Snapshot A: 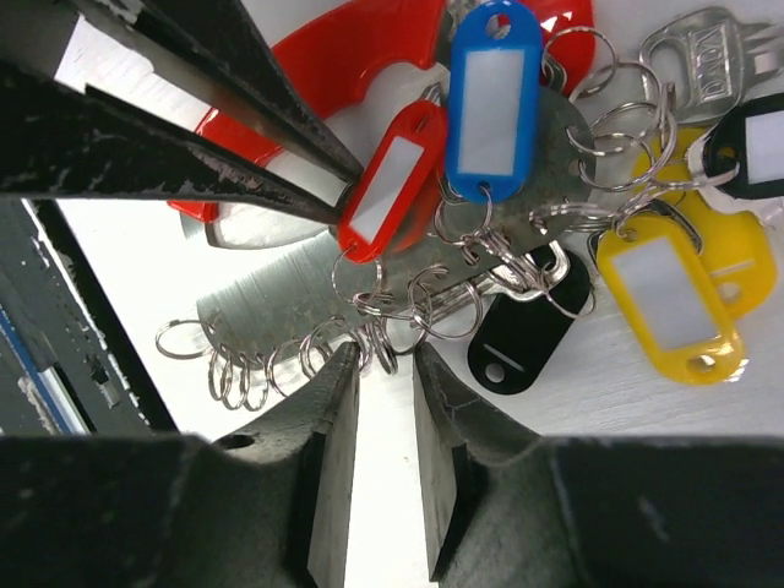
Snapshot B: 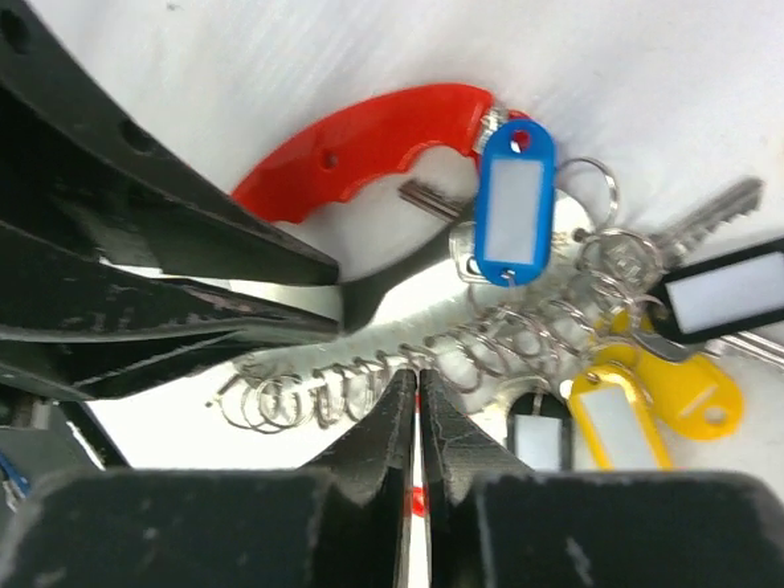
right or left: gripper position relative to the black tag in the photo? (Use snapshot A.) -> left
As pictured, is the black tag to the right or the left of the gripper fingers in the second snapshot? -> right
